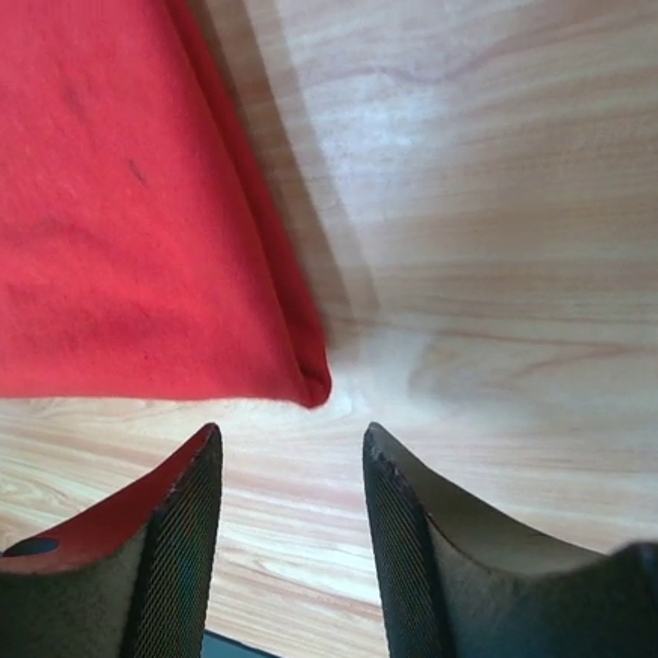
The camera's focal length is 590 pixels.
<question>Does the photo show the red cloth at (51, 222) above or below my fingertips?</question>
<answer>above</answer>
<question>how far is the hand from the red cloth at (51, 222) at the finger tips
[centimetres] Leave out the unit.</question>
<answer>8.3</answer>
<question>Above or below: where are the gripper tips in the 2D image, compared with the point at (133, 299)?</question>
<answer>below</answer>
